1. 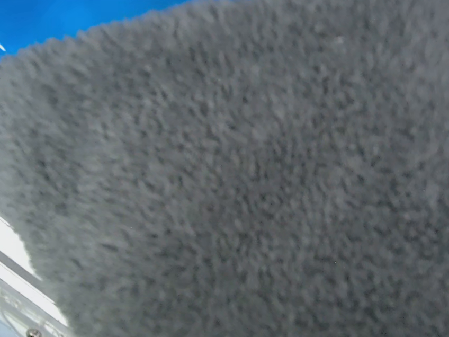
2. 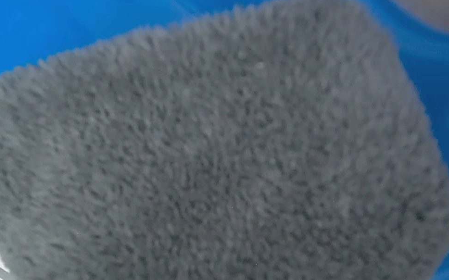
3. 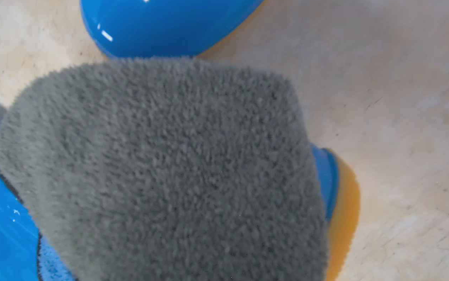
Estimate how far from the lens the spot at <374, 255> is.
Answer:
0.193 metres.
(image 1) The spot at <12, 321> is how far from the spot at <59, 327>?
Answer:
0.036 metres.
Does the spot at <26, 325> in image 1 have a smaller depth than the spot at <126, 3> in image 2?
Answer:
No.
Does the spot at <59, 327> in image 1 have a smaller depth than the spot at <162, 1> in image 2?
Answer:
No.
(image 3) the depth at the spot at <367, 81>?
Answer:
0.167 metres.
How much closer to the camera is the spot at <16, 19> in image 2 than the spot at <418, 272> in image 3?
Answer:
0.050 metres.
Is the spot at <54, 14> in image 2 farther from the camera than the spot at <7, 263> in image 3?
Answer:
No.
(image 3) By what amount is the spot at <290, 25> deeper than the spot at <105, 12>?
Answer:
0.049 metres.
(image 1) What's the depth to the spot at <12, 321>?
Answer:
0.278 metres.
